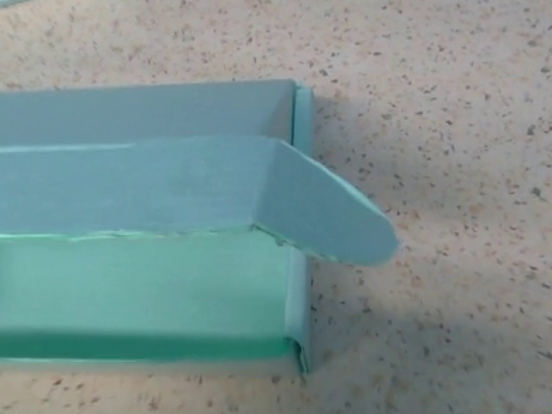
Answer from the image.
Would you say the point at column 82, row 155 sits under 270 mm away from the camera?
Yes.
How far does the point at column 82, row 155 sit from the point at column 521, row 176 (millimeters)?
183 mm.
Depth reading at the point at column 224, row 341 (millimeters)?
206 mm.
